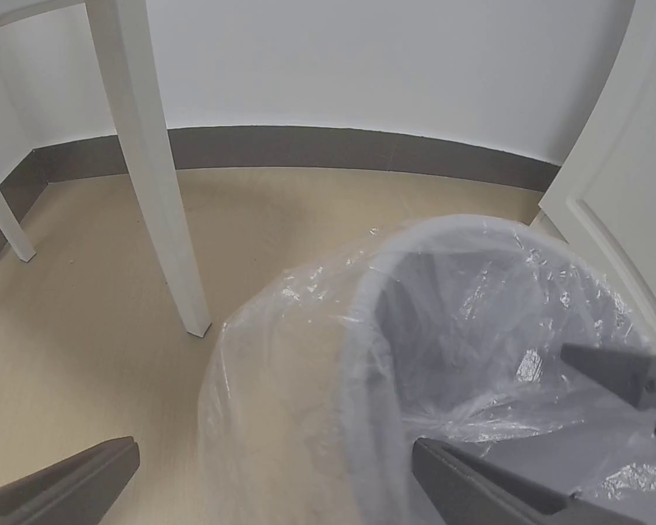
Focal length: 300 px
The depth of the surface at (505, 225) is 18.8 cm.
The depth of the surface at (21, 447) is 19.2 cm.
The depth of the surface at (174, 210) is 22.4 cm.
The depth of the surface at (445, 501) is 7.0 cm.
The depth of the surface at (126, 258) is 40.7 cm.
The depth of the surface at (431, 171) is 71.7 cm.
